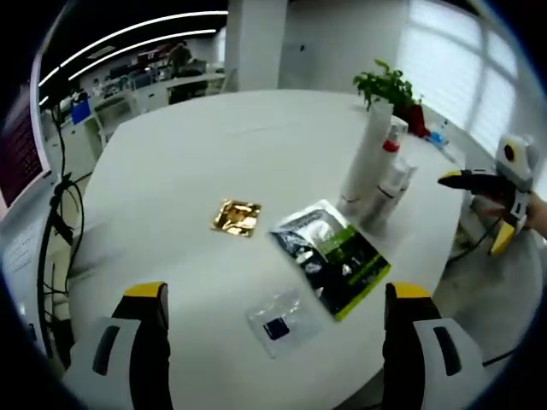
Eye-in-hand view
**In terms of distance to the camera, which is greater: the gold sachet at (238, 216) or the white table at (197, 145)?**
It would be the white table.

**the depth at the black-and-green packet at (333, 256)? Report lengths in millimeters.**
The depth is 230 mm.

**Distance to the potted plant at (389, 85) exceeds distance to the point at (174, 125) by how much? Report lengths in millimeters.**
I'd say 122 mm.

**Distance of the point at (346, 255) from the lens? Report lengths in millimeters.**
Roughly 231 mm.

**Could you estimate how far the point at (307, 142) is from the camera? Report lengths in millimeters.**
470 mm.

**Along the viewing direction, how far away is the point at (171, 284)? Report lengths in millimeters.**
185 mm from the camera.

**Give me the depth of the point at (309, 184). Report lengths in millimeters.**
Approximately 339 mm.

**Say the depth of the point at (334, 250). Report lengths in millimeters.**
I'd estimate 236 mm.

